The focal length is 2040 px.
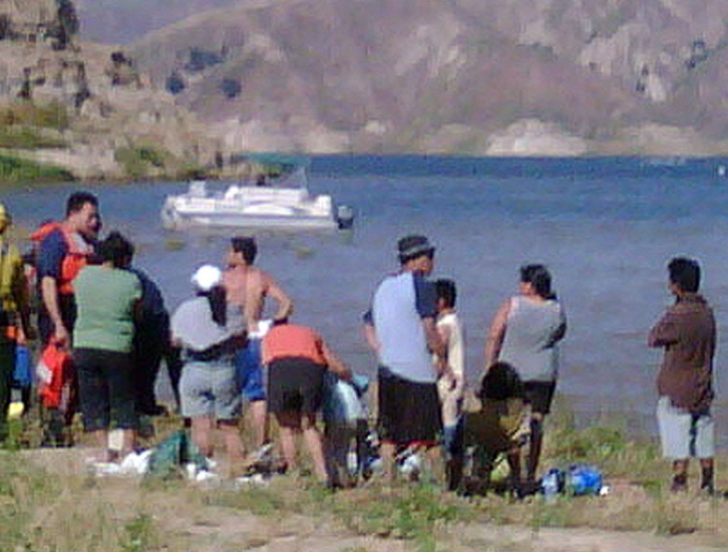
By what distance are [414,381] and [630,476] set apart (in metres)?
3.40

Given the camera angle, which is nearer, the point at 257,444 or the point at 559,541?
the point at 559,541

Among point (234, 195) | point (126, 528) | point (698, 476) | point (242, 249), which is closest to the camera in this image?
point (126, 528)

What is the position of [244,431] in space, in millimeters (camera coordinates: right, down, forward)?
(-850, 1099, 14500)

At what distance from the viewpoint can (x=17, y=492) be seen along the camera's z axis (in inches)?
401

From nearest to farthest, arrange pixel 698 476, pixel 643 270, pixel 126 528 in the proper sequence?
pixel 126 528
pixel 698 476
pixel 643 270

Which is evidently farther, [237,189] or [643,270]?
[237,189]

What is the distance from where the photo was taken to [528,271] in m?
12.4

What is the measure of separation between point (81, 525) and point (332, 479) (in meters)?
2.60

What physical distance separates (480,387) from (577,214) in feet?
208

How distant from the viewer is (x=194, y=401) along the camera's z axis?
12.1 m

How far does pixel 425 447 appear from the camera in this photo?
38.3 feet

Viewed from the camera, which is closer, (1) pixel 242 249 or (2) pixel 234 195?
(1) pixel 242 249

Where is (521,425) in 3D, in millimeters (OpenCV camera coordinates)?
(933, 880, 12087)

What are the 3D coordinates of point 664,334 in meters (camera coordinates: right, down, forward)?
(1.79, 0.35, 12.17)

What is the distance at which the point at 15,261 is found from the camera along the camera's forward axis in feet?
41.0

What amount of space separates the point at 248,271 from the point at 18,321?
1.55 metres

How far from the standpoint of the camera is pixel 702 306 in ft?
40.0

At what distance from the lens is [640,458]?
603 inches

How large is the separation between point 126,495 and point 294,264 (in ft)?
109

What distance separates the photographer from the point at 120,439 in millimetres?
12161

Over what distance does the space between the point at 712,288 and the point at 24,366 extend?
26176mm

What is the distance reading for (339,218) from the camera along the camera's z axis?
180ft
